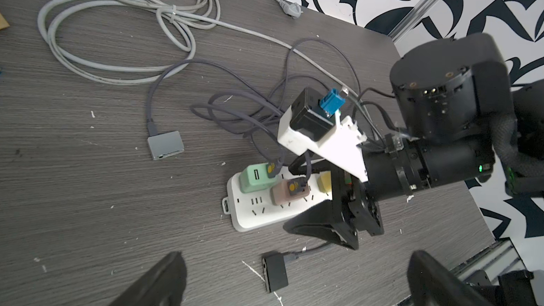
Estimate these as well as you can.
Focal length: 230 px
| sideways offset of the green charger cube from fingertips (mm) | left by 47 |
| the grey box at pixel (167, 145) along-axis offset from the jaw tips (mm) | 215 |
| the white power strip at pixel (252, 210) depth along approach from the gripper tips (mm) | 174 |
| lateral correction for the grey box at pixel (167, 145) | left |
| sideways move to the white power strip at pixel (252, 210) (mm) | left by 53 |
